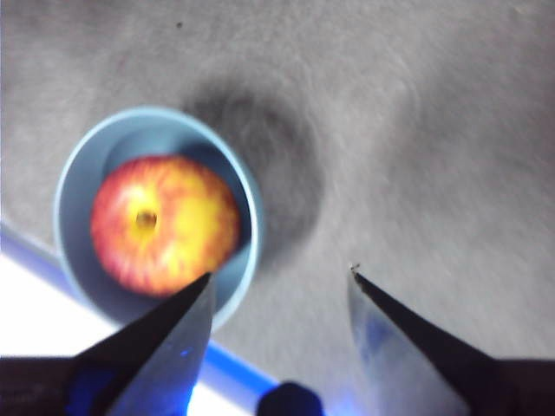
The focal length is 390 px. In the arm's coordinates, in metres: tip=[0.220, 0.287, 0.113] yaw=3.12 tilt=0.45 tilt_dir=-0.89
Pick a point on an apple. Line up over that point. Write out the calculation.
Apple: at (165, 216)
Going straight down, the gripper lands at: (334, 245)
Error right in the image ≈ -0.071 m
Error up in the image ≈ 0.018 m
Image right, in the arm's axes = (cos(yaw), sin(yaw)) = (cos(3.12), sin(3.12)) = (-1.000, 0.022)
Image up, in the arm's axes = (-sin(yaw), cos(yaw)) = (-0.022, -1.000)
Move = error right * image right + error up * image up = -0.071 * (-1.000, 0.022) + 0.018 * (-0.022, -1.000) = (0.071, -0.020) m
Target = tip + move = (0.220, 0.287) + (0.071, -0.020) = (0.291, 0.267) m
Length of the move = sqrt(0.071^2 + (-0.020)^2) = 0.074 m
Lined up before moving (within 0.02 m)? 0.074 >= 0.02, so no
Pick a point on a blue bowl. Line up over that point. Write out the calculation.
Blue bowl: at (140, 132)
Going straight down, the gripper lands at: (334, 245)
Error right in the image ≈ -0.104 m
Error up in the image ≈ 0.064 m
Image right, in the arm's axes = (cos(yaw), sin(yaw)) = (cos(3.12), sin(3.12)) = (-1.000, 0.022)
Image up, in the arm's axes = (-sin(yaw), cos(yaw)) = (-0.022, -1.000)
Move = error right * image right + error up * image up = -0.104 * (-1.000, 0.022) + 0.064 * (-0.022, -1.000) = (0.103, -0.066) m
Target = tip + move = (0.220, 0.287) + (0.103, -0.066) = (0.323, 0.221) m
Length of the move = sqrt(0.103^2 + (-0.066)^2) = 0.122 m
Lined up before moving (within 0.02 m)? 0.122 >= 0.02, so no
